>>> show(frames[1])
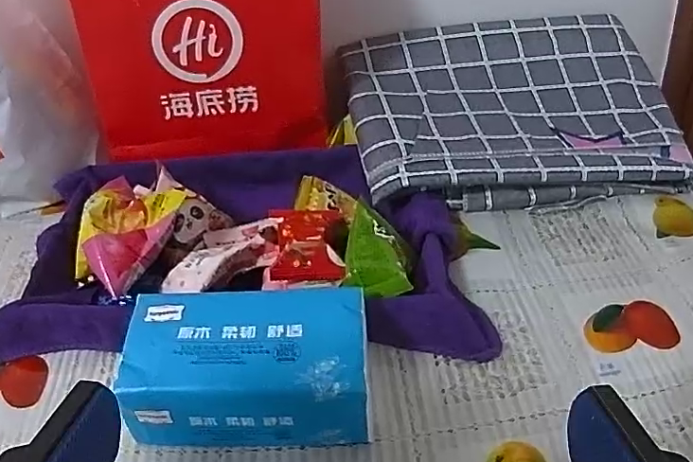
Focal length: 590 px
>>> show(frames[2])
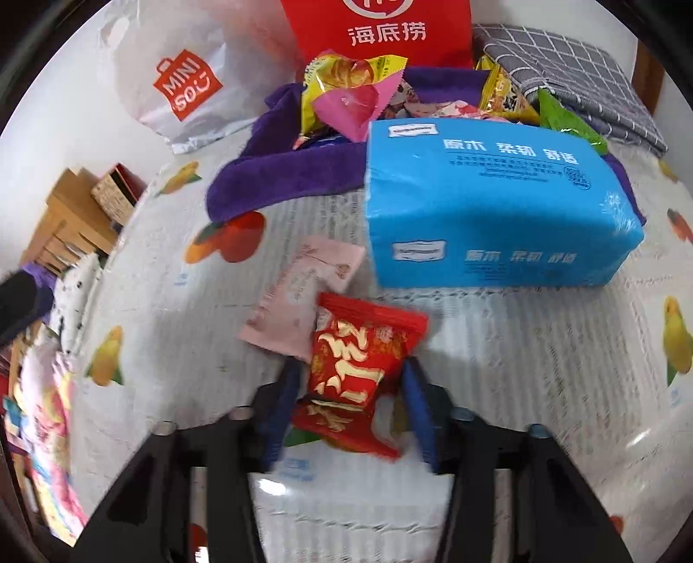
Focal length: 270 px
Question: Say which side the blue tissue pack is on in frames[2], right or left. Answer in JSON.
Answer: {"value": "right"}

